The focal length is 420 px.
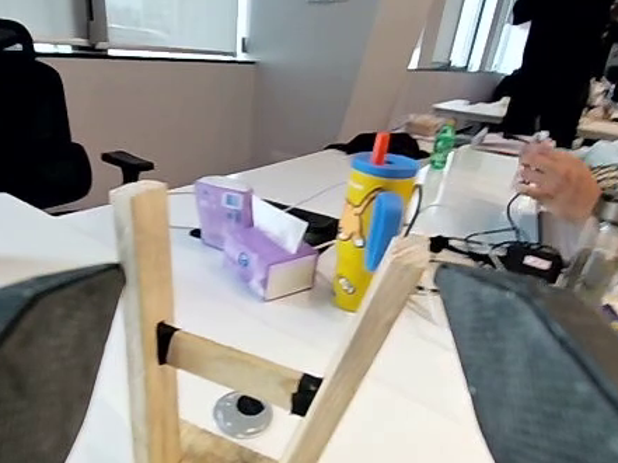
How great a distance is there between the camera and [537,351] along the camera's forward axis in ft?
0.215

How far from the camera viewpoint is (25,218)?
718 mm

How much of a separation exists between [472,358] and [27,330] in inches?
3.08

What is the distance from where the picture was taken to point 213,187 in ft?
2.197

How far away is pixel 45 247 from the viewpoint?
632 mm

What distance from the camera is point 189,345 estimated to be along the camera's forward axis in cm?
22.1

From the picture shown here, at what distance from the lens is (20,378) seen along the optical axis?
0.197 ft

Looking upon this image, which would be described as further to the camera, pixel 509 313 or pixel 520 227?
pixel 520 227

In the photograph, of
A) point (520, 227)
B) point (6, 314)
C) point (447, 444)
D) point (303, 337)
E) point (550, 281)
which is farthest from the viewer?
point (520, 227)

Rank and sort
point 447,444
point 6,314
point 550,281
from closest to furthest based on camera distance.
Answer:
point 6,314 → point 447,444 → point 550,281

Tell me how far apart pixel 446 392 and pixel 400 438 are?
9.6cm

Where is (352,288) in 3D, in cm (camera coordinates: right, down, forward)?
(5.8, 7.7, 57.5)

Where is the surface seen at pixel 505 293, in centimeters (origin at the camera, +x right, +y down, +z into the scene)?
(3.3, 1.1, 7.4)

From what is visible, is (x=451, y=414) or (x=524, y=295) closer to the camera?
(x=524, y=295)

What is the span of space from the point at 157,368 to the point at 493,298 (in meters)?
0.211

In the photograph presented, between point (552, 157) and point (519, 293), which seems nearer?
point (519, 293)

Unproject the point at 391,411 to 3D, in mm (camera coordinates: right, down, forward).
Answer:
(83, 182, 426)

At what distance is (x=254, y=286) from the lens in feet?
1.938

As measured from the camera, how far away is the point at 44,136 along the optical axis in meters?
1.454

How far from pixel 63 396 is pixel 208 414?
34.8 centimetres

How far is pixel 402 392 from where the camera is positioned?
17.94 inches
